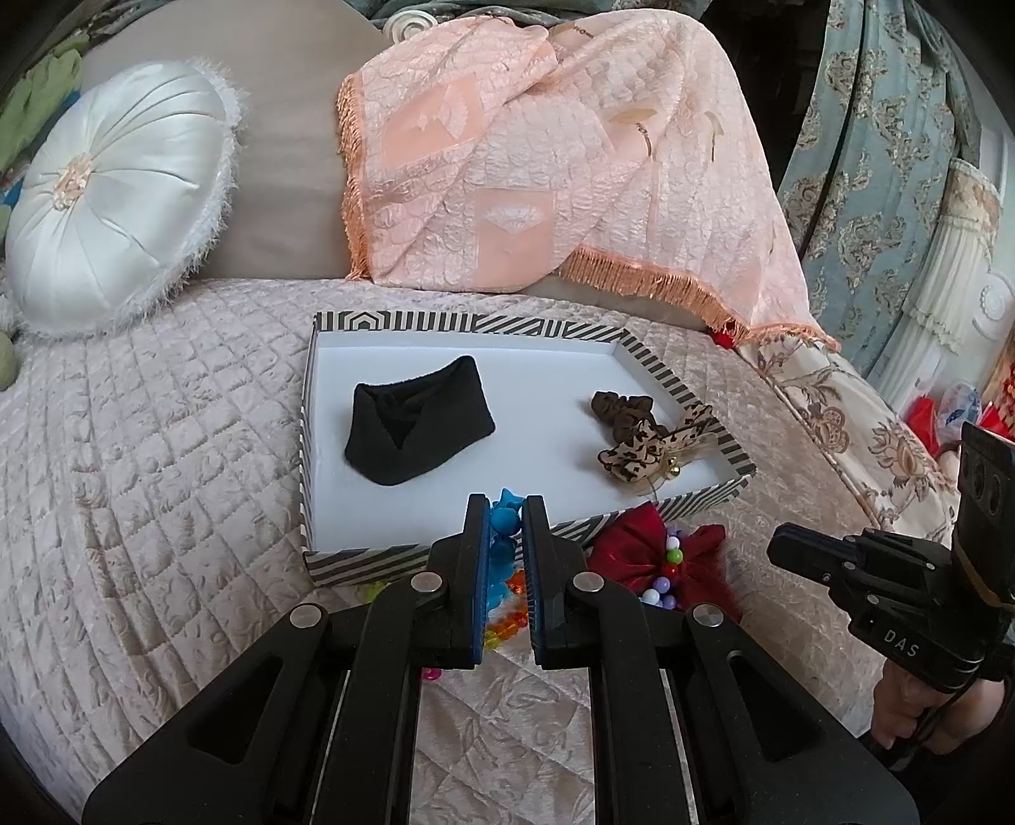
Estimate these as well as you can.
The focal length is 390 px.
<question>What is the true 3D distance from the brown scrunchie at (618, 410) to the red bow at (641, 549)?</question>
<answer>About 5.6 inches</answer>
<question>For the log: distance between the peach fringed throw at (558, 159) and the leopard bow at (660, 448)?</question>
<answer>About 15.4 inches</answer>
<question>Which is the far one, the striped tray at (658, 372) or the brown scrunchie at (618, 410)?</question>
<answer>The striped tray</answer>
